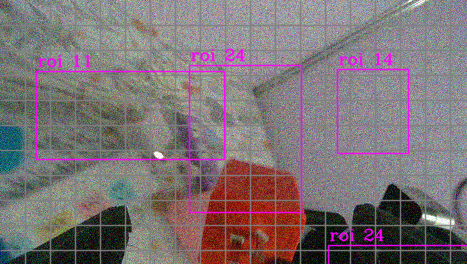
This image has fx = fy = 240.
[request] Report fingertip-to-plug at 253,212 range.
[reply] About 5.5cm
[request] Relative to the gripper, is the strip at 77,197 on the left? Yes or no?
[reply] Yes
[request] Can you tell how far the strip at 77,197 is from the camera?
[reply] About 28.5cm
